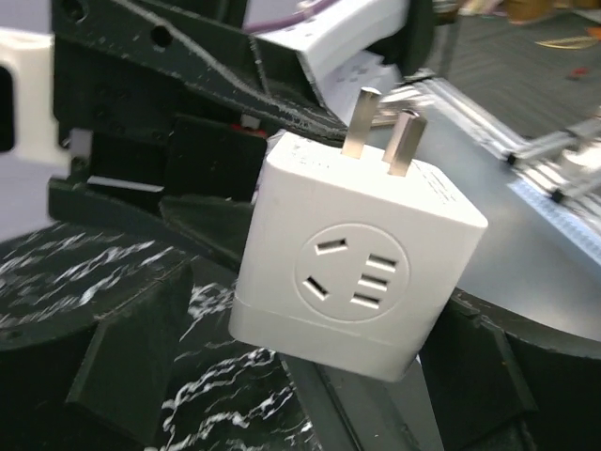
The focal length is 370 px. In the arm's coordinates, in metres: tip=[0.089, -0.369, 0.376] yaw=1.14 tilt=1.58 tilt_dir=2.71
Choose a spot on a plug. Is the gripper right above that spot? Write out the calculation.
Plug: at (363, 237)
Spot straight below the gripper: (314, 450)
Error right in the picture ≈ 0.021 m
Error up in the picture ≈ -0.021 m (measured parallel to the ground, though from here the point appears above the landing spot)
Picture right, in the arm's axes = (cos(yaw), sin(yaw)) = (cos(1.14), sin(1.14)) = (0.418, 0.909)
Picture up, in the arm's axes = (-sin(yaw), cos(yaw)) = (-0.909, 0.418)
Move = error right × picture right + error up × picture up = 0.021 × (0.418, 0.909) + (-0.021) × (-0.909, 0.418) = (0.028, 0.010) m
Target = tip + move = (0.089, -0.369) + (0.028, 0.010) = (0.117, -0.359) m
Distance to move = √(0.028² + 0.010²) = 0.030 m
Lined up (within 0.02 m)? 0.030 ≥ 0.02, so no
